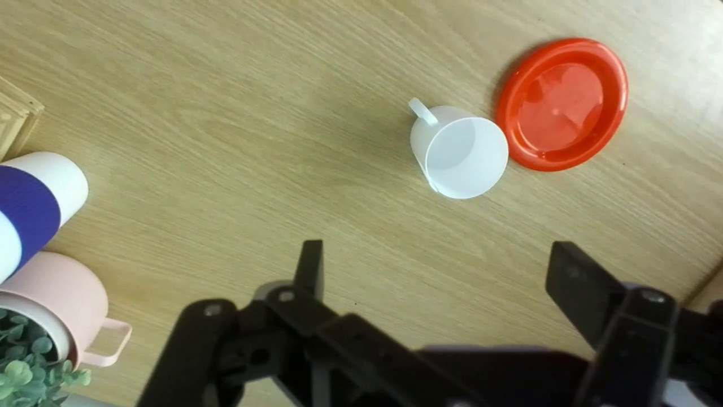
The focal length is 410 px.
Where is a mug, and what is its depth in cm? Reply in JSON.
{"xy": [458, 140], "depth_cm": 42.0}
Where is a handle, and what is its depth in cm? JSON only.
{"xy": [418, 106], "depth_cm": 34.6}
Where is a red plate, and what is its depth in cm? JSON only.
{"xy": [563, 102], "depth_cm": 42.1}
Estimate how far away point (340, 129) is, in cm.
41.7
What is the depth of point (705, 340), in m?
0.11
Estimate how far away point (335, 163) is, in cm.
43.1
